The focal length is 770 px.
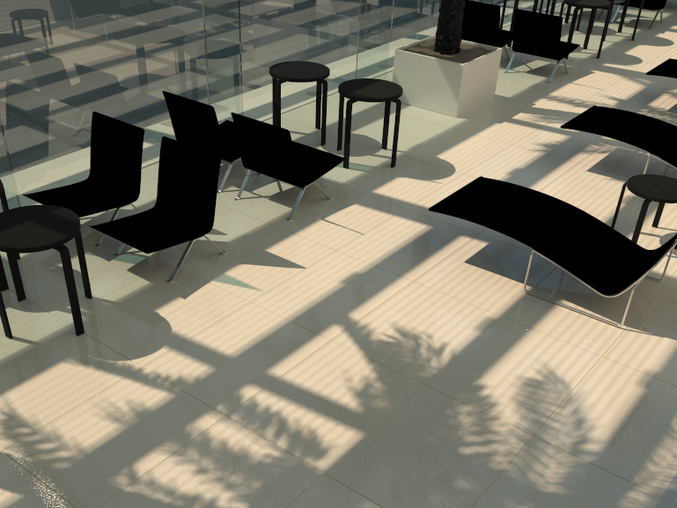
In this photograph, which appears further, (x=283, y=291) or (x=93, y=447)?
(x=283, y=291)

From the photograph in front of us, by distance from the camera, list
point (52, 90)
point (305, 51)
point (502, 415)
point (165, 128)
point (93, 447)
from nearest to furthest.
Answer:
point (93, 447) < point (502, 415) < point (52, 90) < point (165, 128) < point (305, 51)

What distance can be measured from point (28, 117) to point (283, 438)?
13.6 ft

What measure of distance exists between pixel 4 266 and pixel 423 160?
4.60 metres

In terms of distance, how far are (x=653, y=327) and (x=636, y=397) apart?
0.97m

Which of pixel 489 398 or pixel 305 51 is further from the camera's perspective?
pixel 305 51

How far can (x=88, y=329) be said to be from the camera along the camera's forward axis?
5.70m

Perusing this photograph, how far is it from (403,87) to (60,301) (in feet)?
19.4

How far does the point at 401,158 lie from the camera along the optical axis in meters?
8.87

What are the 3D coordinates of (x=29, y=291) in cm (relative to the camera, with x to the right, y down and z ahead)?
(-250, 30, 613)

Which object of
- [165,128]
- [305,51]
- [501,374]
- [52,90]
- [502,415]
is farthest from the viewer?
[305,51]

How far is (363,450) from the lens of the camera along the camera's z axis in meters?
4.69

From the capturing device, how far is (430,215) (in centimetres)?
765

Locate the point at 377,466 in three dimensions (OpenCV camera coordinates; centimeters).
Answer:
(24, 129, 457)

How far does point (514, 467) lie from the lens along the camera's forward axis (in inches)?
182

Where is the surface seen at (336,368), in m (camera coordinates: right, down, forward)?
(-0.01, 0.81, 5.42)

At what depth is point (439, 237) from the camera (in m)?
7.25

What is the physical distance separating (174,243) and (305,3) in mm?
4581

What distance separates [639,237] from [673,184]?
54cm

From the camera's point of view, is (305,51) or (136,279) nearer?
(136,279)

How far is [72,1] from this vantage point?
7148 mm

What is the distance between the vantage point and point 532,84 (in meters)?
11.5

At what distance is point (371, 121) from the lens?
32.5ft
